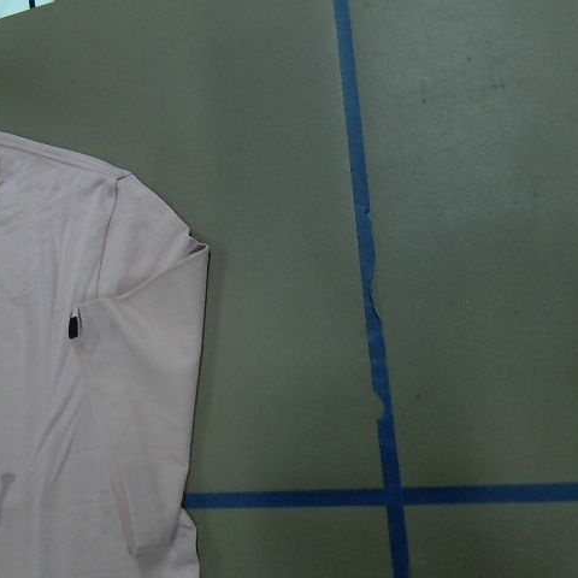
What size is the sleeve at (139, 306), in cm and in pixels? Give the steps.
Actual size ≈ 22.2 cm
Edges: (119, 516), (151, 193)
Apparent size = √((151 − 119)² + (516 − 193)²) = 325 px
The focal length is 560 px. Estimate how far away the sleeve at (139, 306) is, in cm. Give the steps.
Distance from the camera = focal length × actual size ÷ apparent size = 560 × 22.2 ÷ 325 = 38.3 cm
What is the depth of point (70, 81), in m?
0.449
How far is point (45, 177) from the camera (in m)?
0.440
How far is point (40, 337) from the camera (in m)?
0.418
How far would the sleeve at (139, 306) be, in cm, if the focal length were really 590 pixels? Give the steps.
Distance from the camera = focal length × actual size ÷ apparent size = 590 × 22.2 ÷ 325 = 40.3 cm
